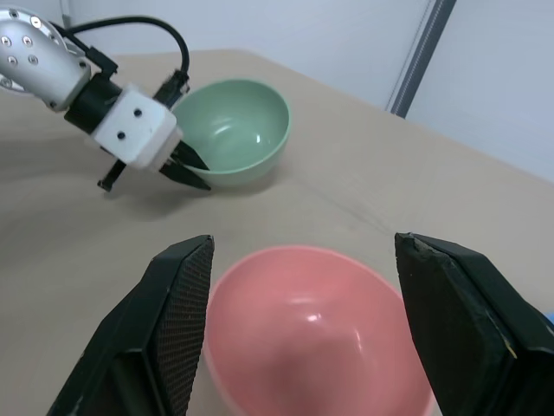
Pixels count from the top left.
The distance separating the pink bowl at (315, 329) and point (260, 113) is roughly 25 centimetres.
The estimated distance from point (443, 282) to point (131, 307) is 6 centimetres.
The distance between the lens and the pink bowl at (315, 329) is 25 centimetres.
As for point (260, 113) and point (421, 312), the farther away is point (260, 113).
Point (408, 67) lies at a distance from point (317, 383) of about 83 centimetres.
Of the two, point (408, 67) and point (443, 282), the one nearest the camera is point (443, 282).
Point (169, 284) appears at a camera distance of 7 centimetres.
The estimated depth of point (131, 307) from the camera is 6 centimetres.
